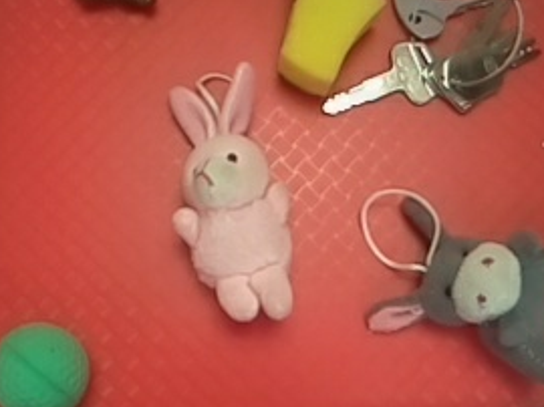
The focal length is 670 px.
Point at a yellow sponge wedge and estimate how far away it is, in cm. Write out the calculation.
Pixel: (329, 17)
Edge pixels: (290, 15), (367, 29)
Span in the image = sqrt((367 - 290)^2 + (29 - 15)^2) = 78 px
Actual span ≈ 3.3 cm
Depth = focal length * actual span / span in the image = 670 * 3.3 / 78 = 28.3 cm
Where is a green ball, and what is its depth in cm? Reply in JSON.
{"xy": [39, 371], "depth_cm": 26.1}
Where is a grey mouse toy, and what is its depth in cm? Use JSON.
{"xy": [490, 287], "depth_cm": 26.7}
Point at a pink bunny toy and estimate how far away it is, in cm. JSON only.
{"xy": [230, 200], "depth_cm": 25.9}
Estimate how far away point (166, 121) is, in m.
0.294
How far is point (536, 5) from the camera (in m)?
0.300
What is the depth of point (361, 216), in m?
0.288
